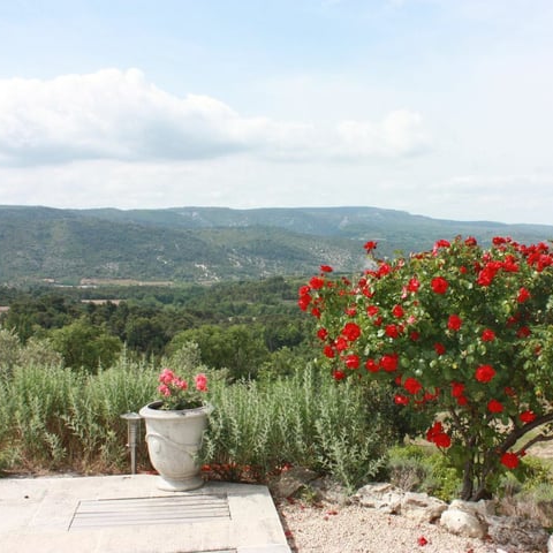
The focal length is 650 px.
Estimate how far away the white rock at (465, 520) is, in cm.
452.3
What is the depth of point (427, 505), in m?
4.80
